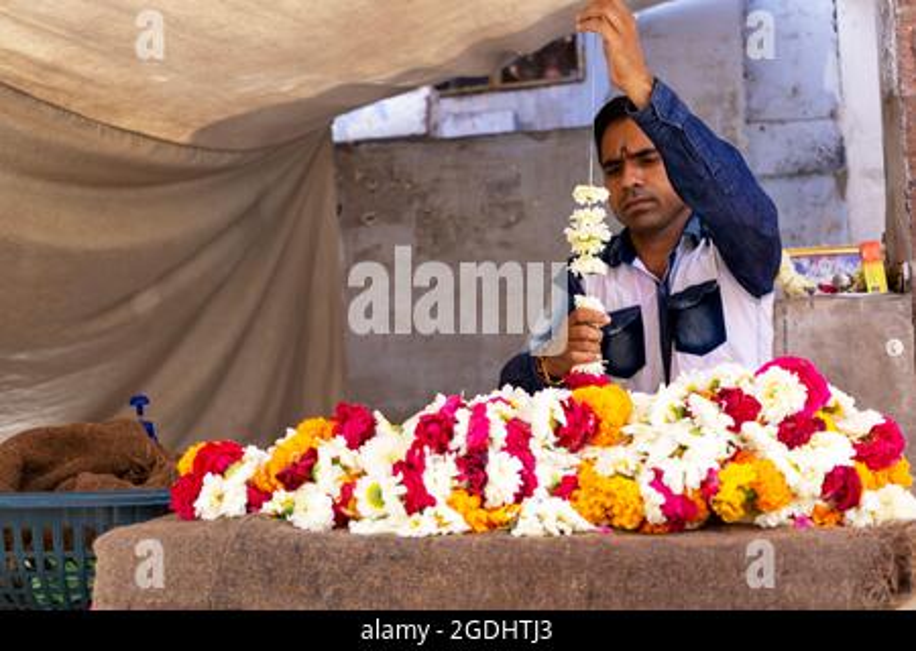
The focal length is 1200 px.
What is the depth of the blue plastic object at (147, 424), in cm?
427.7
